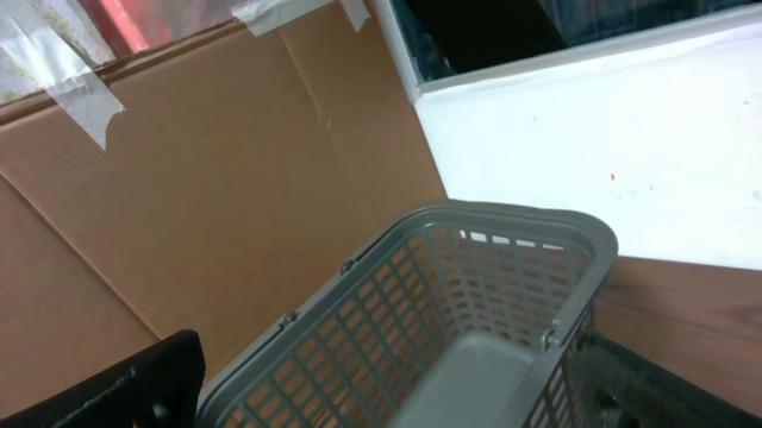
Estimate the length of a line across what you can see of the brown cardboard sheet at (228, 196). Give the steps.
Actual size ≈ 59.6 cm
Opposite edges: (83, 260), (414, 117)
Apparent size = √((414 - 83)² + (260 - 117)²) = 361 px
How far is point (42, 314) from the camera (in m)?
0.403
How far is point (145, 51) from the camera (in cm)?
46.1
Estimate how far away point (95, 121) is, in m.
0.426
